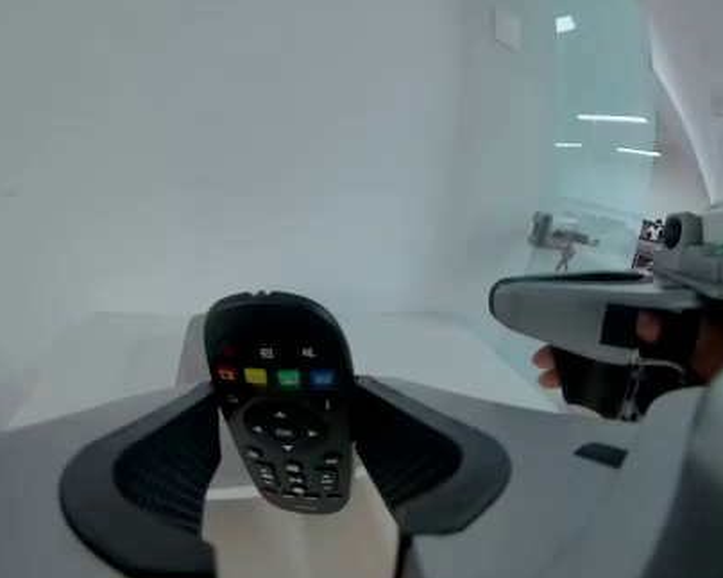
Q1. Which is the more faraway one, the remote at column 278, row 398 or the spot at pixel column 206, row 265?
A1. the spot at pixel column 206, row 265

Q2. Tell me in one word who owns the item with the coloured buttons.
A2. Unknown

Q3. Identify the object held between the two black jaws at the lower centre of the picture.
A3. A remote control

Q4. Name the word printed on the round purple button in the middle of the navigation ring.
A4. It says OK, but the button is black, not purple.

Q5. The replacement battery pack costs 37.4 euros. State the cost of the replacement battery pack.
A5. The replacement battery pack costs 37.4 euros.

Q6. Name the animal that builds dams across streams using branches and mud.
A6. The beaver builds dams across streams using branches and mud.

